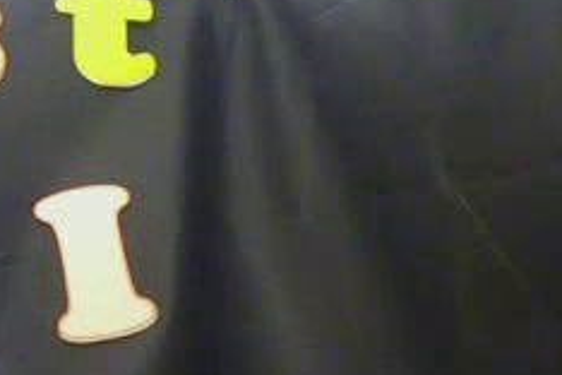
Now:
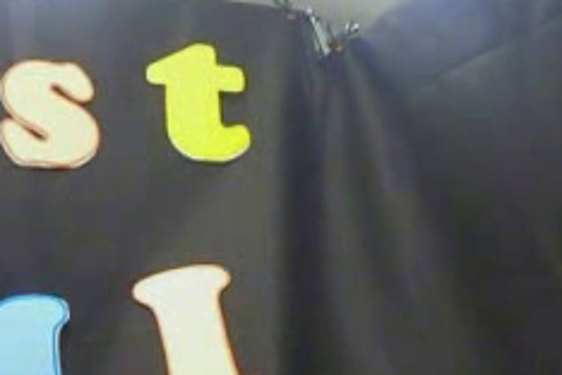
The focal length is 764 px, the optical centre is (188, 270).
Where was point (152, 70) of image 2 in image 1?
[61, 0]
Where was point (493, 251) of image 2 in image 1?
[383, 169]
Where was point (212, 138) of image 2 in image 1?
[117, 64]
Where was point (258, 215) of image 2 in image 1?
[161, 139]
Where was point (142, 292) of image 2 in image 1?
[43, 210]
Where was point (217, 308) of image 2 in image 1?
[116, 227]
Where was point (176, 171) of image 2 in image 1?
[80, 96]
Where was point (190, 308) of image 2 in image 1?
[90, 227]
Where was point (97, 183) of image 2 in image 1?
[2, 106]
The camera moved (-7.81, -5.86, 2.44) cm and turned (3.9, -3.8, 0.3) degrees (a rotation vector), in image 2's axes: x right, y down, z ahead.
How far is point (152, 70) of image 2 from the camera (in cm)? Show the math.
Match in image 1: (61, 0)
Lens distortion: too large to triangulate
Depth by eye ≈ 129.6 cm
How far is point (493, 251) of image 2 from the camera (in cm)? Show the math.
Match in image 1: (383, 169)
Lens distortion: too large to triangulate
Depth by eye ≈ 97.1 cm
